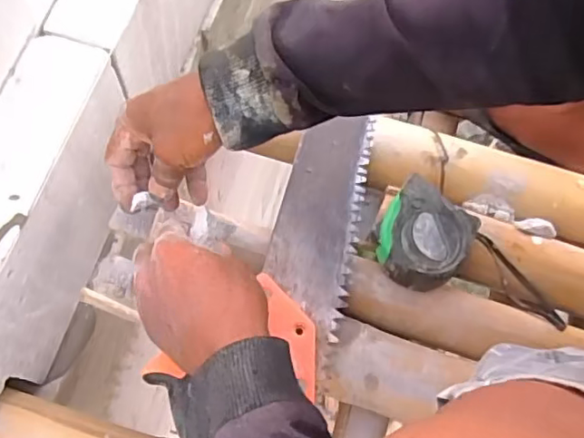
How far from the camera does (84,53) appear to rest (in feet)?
1.76

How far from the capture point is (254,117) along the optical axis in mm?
387

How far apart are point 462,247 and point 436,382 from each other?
110 millimetres

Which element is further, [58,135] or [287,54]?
[58,135]

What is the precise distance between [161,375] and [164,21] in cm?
42.1

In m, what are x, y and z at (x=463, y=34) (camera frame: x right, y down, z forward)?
(0.094, -0.101, 0.328)

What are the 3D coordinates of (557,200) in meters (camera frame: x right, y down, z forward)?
(0.241, -0.016, 0.543)

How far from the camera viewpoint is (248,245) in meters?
0.50

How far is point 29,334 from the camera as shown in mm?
545

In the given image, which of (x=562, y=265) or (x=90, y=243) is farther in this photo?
(x=90, y=243)

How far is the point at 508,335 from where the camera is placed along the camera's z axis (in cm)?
49.3

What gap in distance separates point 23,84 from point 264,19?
0.28m

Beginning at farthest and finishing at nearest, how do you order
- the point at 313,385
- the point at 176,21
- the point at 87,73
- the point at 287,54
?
the point at 176,21 > the point at 87,73 > the point at 313,385 > the point at 287,54

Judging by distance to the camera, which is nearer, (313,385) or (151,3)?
(313,385)

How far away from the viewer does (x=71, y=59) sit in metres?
0.53

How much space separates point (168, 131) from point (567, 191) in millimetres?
372

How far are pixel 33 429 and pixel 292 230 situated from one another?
0.31 m

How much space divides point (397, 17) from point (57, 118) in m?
0.32

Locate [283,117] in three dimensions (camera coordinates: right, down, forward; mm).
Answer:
(-6, -66, 382)

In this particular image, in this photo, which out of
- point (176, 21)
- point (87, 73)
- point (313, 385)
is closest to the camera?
point (313, 385)

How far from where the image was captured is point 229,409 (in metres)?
0.31

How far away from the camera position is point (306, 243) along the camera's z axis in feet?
1.61

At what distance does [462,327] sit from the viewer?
490 millimetres
